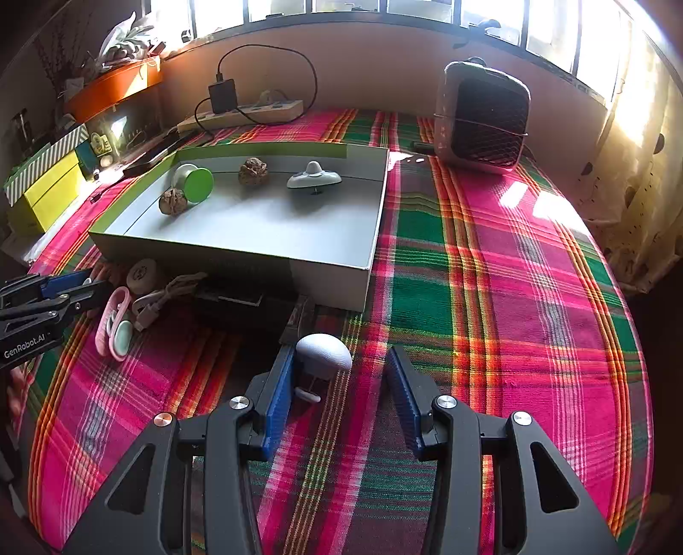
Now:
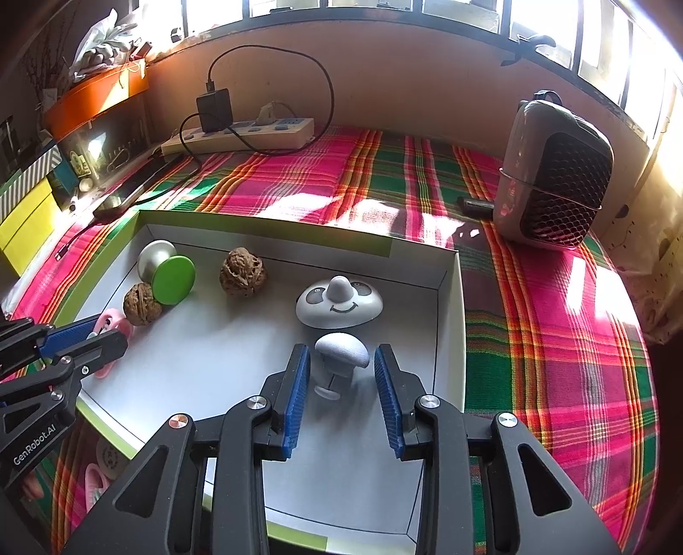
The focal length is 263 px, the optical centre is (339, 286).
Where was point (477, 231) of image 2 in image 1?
[422, 159]
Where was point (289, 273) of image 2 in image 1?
[283, 177]
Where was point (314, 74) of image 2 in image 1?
[303, 67]
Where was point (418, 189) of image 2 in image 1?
[380, 139]
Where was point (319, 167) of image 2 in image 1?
[306, 130]
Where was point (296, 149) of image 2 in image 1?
[289, 121]
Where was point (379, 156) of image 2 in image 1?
[353, 122]
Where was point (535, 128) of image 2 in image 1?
[451, 78]
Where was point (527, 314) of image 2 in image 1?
[458, 199]
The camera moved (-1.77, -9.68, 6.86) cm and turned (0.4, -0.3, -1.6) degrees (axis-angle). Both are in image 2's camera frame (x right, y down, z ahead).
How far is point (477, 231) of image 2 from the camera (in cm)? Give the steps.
Same point in image 1: (422, 159)
Lens distortion: too large to triangulate
Estimated depth ≈ 20.8 cm
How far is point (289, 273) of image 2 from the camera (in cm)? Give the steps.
Same point in image 1: (283, 177)
Lens distortion: too large to triangulate
Estimated depth ≈ 16.7 cm
